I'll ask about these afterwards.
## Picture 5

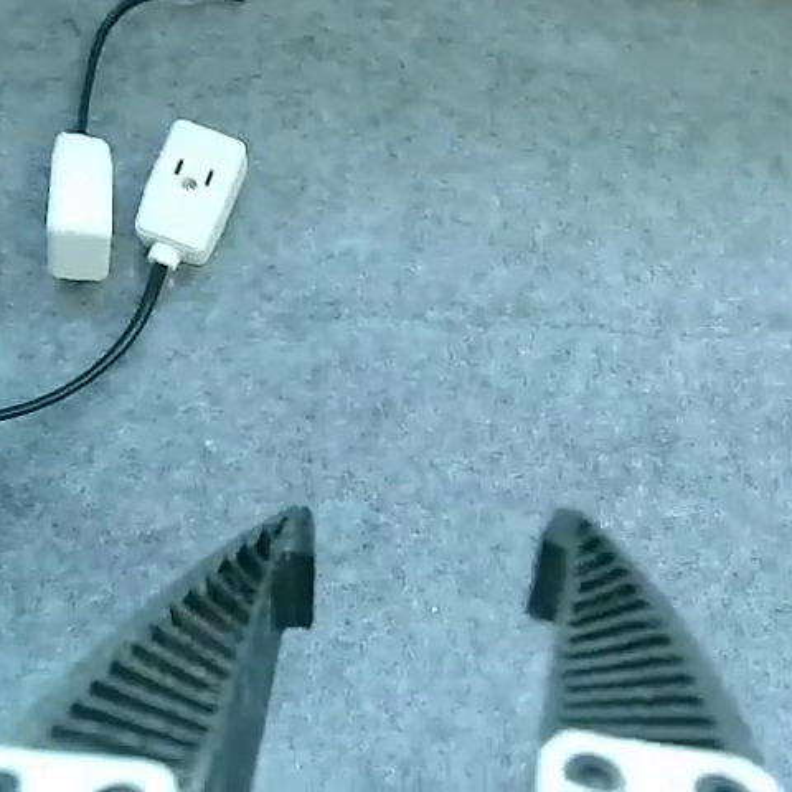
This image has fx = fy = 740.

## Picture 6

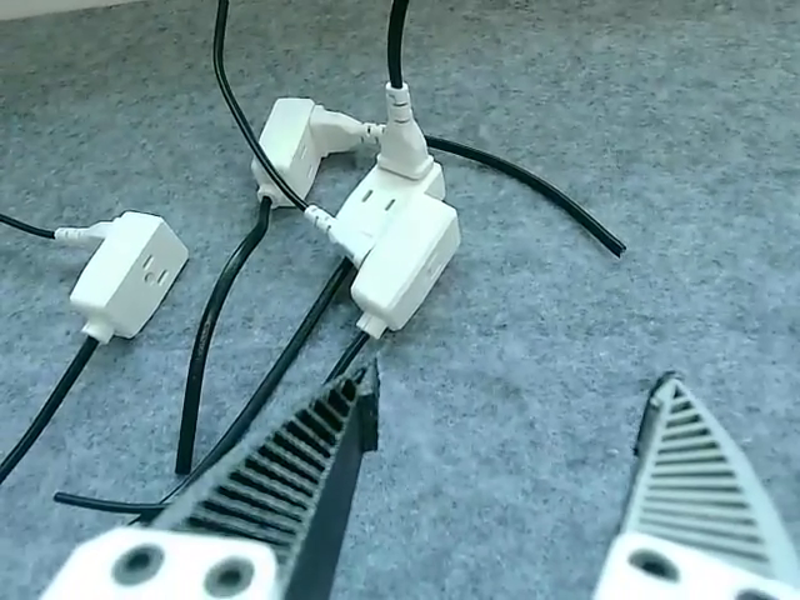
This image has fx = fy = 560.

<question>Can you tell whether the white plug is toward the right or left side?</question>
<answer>left</answer>
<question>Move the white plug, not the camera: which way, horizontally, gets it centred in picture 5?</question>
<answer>right</answer>
